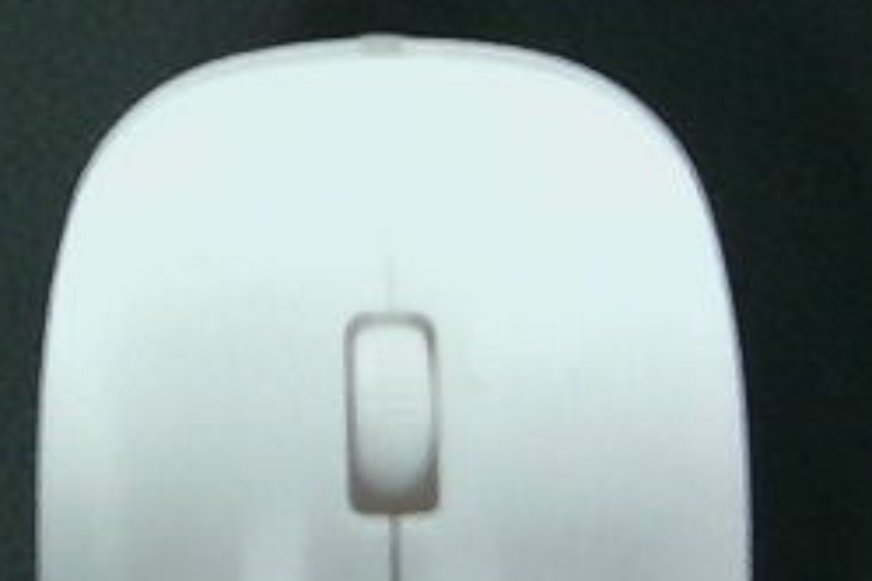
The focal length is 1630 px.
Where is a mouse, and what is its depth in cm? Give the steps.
Position in the image: (393, 414)
Endpoints: (40, 496), (744, 496)
Apparent size = 744 − 40 = 704 px
Physical size ≈ 5.6 cm
Distance from the camera = focal length × physical size / apparent size = 1630 × 5.6 / 704 = 13.0 cm
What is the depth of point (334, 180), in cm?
12.9
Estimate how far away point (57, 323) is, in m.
0.130
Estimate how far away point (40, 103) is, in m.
0.165
